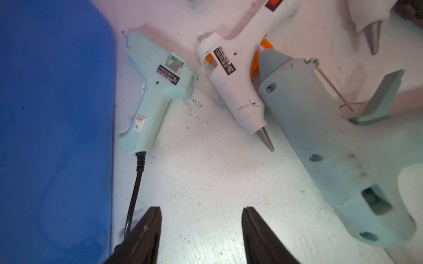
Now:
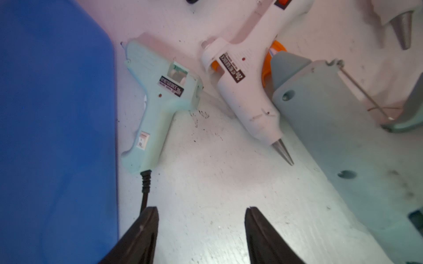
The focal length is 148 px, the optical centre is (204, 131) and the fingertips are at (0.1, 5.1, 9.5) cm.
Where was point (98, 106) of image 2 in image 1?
[98, 90]
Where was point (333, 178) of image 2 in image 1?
[306, 162]
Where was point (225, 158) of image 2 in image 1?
[215, 144]
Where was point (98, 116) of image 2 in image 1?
[98, 99]
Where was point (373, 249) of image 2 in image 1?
[338, 228]
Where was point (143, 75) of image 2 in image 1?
[142, 62]
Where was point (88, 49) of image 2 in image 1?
[91, 35]
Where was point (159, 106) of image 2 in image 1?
[156, 92]
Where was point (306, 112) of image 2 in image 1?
[285, 103]
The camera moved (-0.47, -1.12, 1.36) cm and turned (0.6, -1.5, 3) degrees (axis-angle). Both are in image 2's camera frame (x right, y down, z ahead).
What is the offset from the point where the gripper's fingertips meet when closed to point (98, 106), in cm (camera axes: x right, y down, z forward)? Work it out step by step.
Match in image 1: (98, 90)
Lens distortion: small
With the camera's turn undone = (98, 90) rotated by (-0.6, 1.5, -3) degrees = (102, 98)
Parallax in y = 98 - 106 = -8 px, too small to triangulate
Depth ≈ 16.3 cm
Right of the camera ≈ -11.6 cm
Down from the camera ≈ -2.6 cm
Offset = (right, down, depth) - fingertips = (-11.6, -2.6, 16.3) - (0.1, 5.1, 9.5) = (-11.7, -7.7, 6.8) cm
Is that point where the fingertips would close? no
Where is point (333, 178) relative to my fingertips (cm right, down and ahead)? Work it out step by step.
Match in image 1: (306, 162)
Lens distortion: small
With the camera's turn undone = (306, 162) rotated by (-0.6, 1.5, -3) degrees = (314, 159)
Parallax in x = 314 - 333 = -19 px
Pixels from centre = 314 - 204 = 110 px
Depth = (focal length * move right - pixels from centre * move ahead) / parallax = (148 * (-0.47) - 110 * 1.36) / (-19) = (-69.56 - 149.6) / (-19) = -219.16 / (-19) = 11.5 cm
Right of the camera ≈ 10.1 cm
Down from the camera ≈ 3.4 cm
Offset = (right, down, depth) - fingertips = (10.1, 3.4, 11.5) - (0.1, 5.1, 9.5) = (10.0, -1.7, 2.0) cm
Is that point where the fingertips would close? no
